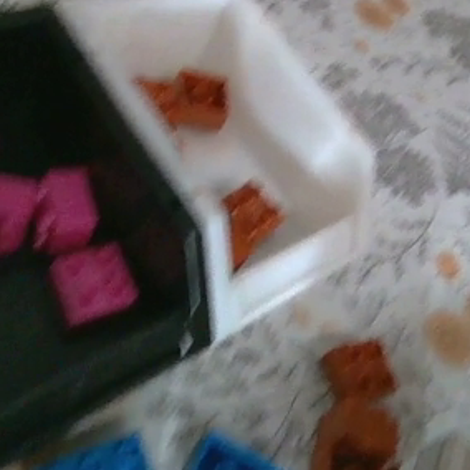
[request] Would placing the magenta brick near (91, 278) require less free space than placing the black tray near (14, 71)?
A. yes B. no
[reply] A.
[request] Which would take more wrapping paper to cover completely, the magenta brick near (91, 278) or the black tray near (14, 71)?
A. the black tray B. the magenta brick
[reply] A.
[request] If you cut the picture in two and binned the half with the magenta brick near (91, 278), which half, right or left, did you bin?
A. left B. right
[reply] A.
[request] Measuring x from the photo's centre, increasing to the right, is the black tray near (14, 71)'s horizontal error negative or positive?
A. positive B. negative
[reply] B.
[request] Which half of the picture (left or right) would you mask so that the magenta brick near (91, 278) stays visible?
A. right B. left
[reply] A.
